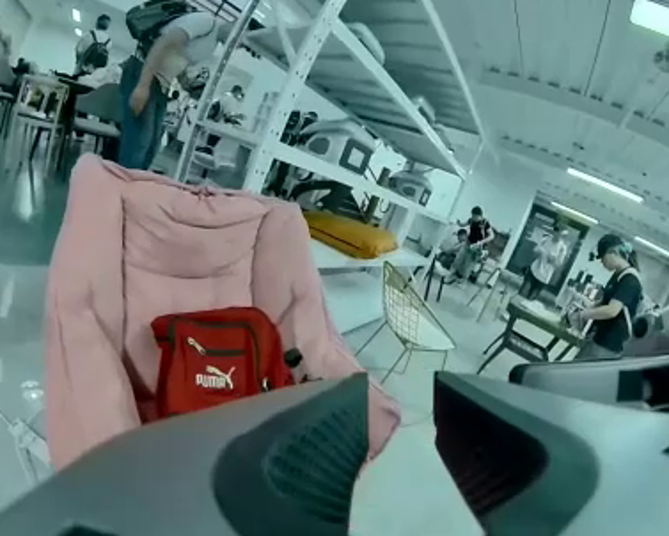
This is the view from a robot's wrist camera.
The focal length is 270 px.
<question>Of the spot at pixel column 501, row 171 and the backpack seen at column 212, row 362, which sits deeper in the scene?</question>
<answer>the spot at pixel column 501, row 171</answer>
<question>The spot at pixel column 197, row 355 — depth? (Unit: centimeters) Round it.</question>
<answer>52 cm</answer>
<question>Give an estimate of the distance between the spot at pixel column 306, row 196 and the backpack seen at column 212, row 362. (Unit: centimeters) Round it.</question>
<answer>165 cm</answer>
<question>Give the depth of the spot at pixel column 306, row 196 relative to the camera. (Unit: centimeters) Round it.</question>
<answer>201 cm</answer>
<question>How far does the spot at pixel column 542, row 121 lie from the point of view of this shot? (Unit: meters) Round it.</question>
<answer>2.48 m</answer>
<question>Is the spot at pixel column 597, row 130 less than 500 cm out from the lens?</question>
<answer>yes</answer>
